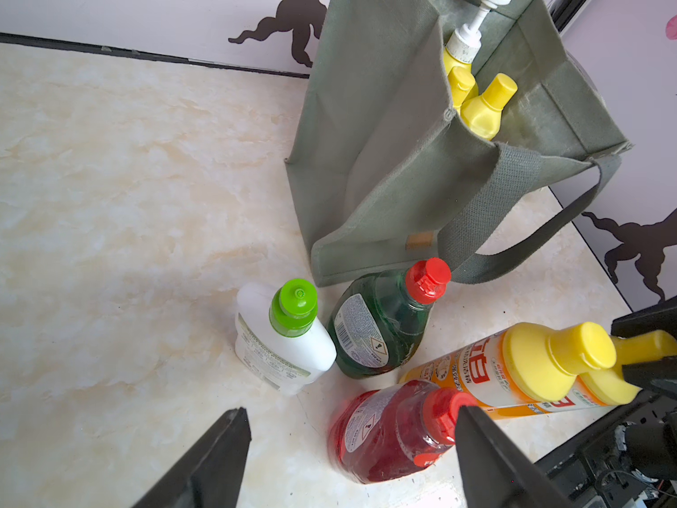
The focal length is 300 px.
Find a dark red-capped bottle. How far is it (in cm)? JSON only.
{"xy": [380, 313], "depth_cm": 25.0}
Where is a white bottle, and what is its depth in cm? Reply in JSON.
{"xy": [285, 348], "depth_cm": 20.6}
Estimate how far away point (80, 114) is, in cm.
40.1
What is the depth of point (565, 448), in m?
0.416
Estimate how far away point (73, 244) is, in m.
0.329
